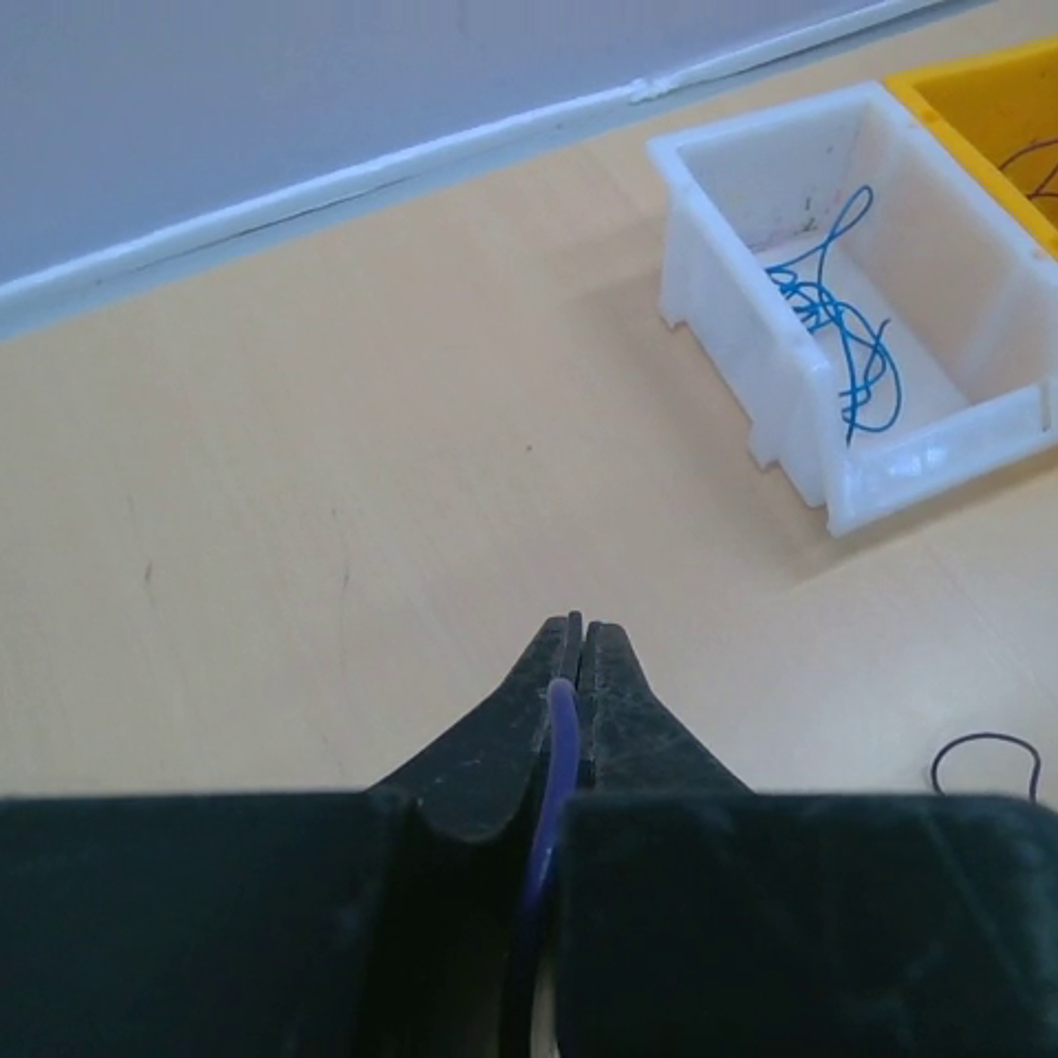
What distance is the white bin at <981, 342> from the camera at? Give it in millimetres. About 377 mm
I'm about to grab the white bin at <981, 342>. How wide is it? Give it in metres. About 0.135 m
